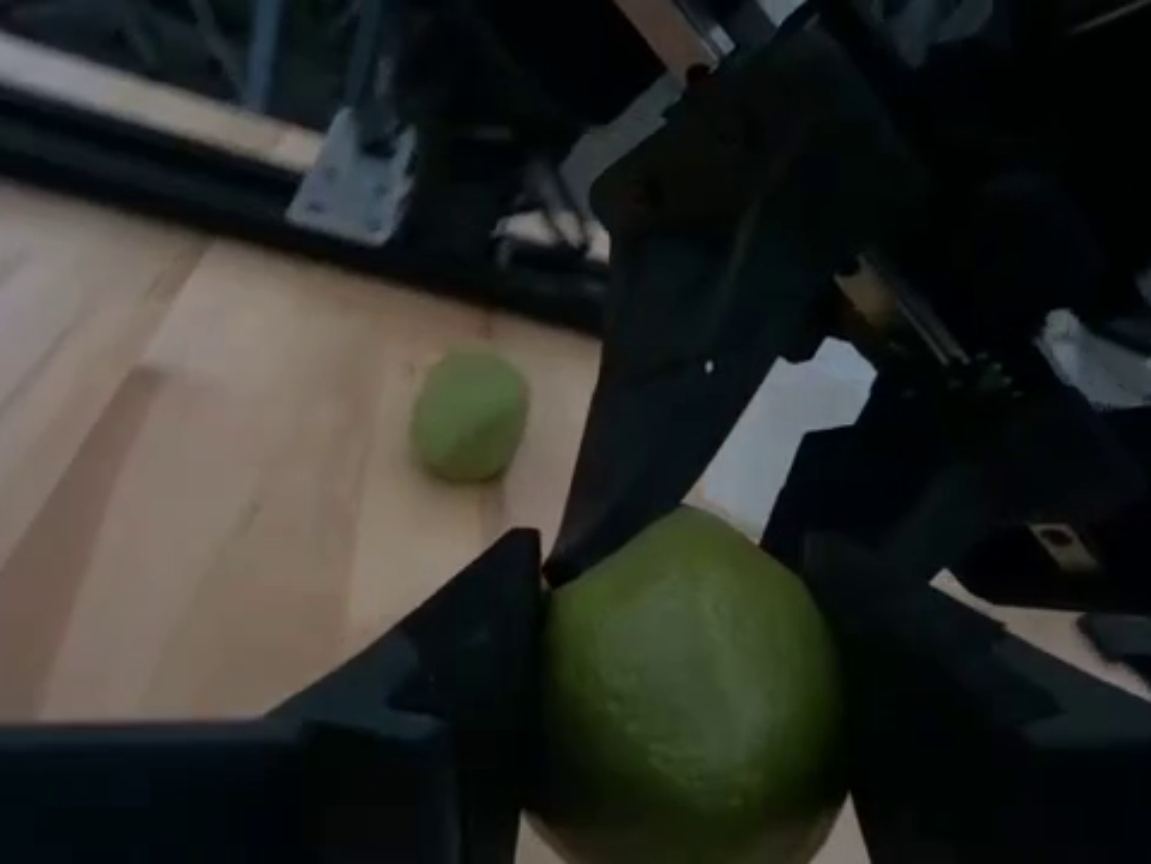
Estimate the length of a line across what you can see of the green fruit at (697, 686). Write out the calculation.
Actual size ≈ 3.3 cm
Opposite edges: (543, 686), (840, 686)
Apparent size = 840 - 543 = 297 px
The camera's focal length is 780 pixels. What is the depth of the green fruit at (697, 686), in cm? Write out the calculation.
Depth = focal length × actual size / apparent size = 780 × 3.3 / 297 = 8.7 cm
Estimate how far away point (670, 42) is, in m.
0.131
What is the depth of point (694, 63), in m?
0.132
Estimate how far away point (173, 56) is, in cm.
267.9
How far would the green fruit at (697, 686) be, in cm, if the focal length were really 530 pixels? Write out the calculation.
Depth = focal length × actual size / apparent size = 530 × 3.3 / 297 = 5.9 cm
